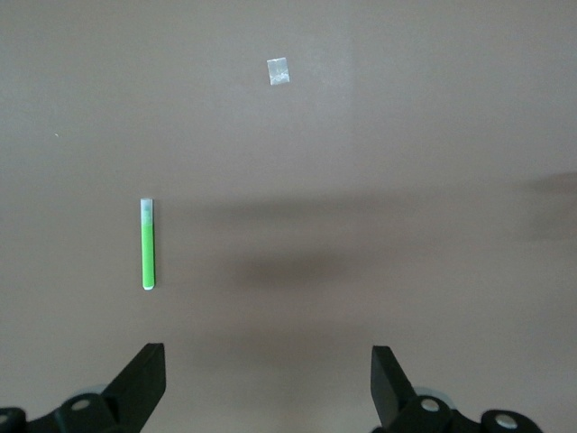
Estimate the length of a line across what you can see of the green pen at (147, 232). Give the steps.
True span ≈ 13.3 cm
Edges: (146, 198), (149, 289)
Span in pixels = √((149 − 146)² + (289 − 198)²) = 91 px
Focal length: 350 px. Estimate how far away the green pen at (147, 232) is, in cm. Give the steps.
Depth = focal length × true span ÷ span in pixels = 350 × 13.3 ÷ 91 = 51.2 cm
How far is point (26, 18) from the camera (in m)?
0.43
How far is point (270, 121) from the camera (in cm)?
45.7
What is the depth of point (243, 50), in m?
0.44
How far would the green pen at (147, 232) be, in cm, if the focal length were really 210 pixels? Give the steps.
Depth = focal length × true span ÷ span in pixels = 210 × 13.3 ÷ 91 = 30.7 cm
